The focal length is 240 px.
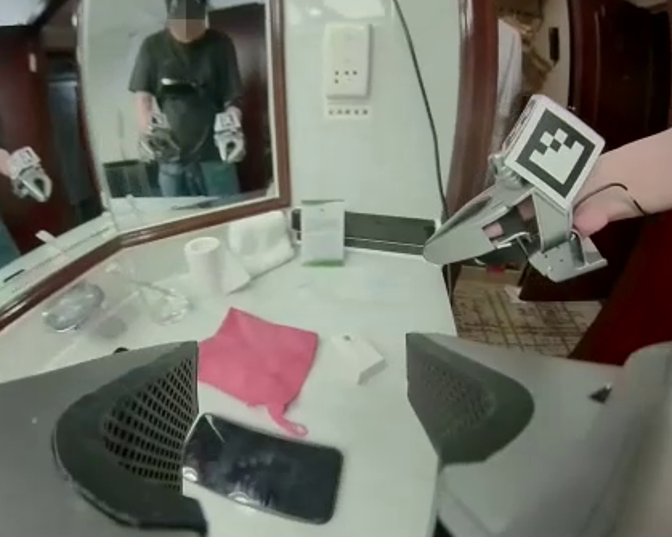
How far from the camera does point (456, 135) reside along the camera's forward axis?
0.411 m

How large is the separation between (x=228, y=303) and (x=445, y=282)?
455 millimetres

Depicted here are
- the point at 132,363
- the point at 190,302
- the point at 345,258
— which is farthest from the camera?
the point at 345,258

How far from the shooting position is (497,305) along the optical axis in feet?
5.057

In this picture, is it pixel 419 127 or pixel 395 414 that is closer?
pixel 395 414

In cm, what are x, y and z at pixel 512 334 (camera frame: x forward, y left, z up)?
(134.5, -106.1, -42.9)

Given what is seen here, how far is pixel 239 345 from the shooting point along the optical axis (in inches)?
13.15

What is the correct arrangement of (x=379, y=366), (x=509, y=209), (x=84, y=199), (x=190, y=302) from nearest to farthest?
(x=509, y=209), (x=379, y=366), (x=190, y=302), (x=84, y=199)

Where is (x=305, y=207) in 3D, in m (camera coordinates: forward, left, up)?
(0.496, 0.063, 0.128)

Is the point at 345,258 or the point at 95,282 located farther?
the point at 345,258

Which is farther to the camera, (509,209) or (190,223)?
(190,223)

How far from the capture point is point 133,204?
1.174ft

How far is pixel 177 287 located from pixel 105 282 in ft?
0.458

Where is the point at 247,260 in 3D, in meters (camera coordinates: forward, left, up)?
(0.491, 0.185, 0.013)

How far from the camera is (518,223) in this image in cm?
18.7

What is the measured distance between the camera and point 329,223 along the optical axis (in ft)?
1.672

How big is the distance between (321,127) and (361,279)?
33.2 centimetres

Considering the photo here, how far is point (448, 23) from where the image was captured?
291 mm

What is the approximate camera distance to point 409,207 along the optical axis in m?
0.518

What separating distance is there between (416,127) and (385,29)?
20.1cm

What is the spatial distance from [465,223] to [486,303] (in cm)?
164.7

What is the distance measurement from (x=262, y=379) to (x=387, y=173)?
439mm

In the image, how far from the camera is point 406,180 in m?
0.485
